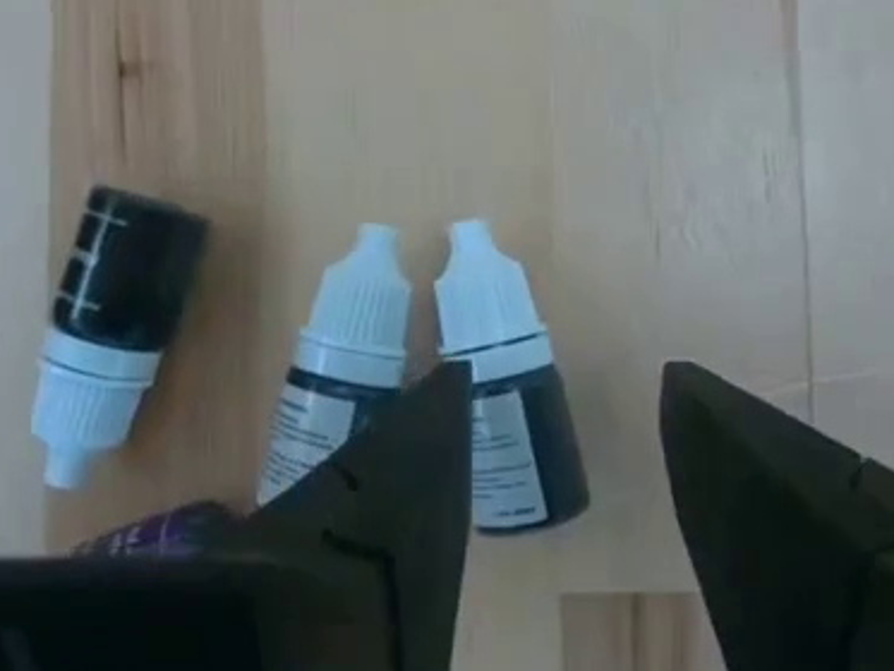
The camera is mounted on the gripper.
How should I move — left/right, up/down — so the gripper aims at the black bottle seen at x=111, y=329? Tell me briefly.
Adjust 7.0 centimeters left and 0.3 centimeters up.
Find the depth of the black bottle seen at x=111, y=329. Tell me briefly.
Maybe 12.1 centimeters.
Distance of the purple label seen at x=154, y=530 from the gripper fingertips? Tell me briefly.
About 7.4 centimeters.
